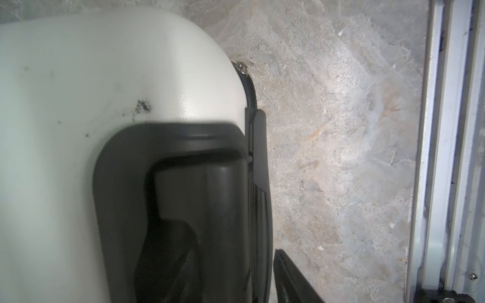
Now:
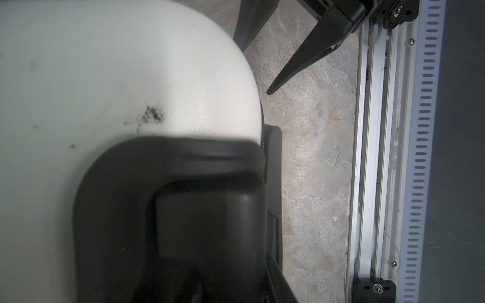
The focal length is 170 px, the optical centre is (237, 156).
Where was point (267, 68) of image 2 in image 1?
[302, 59]
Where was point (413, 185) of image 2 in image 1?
out of view
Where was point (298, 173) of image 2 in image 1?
[345, 178]
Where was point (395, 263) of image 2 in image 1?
[474, 276]
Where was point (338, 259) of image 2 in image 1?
[395, 269]
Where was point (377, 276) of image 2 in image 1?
[449, 288]
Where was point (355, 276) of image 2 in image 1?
[418, 287]
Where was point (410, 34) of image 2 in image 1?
out of view
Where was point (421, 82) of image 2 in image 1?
out of view
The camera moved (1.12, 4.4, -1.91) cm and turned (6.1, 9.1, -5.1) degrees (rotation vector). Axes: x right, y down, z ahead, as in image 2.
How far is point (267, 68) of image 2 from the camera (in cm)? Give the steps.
In image 1: (302, 59)
Lens distortion: small, but non-square pixels can throw off triangulation
Depth by eye ≈ 28.6 cm
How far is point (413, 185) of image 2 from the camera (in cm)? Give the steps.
In image 1: out of view, so can't triangulate
Depth by eye ≈ 29.6 cm
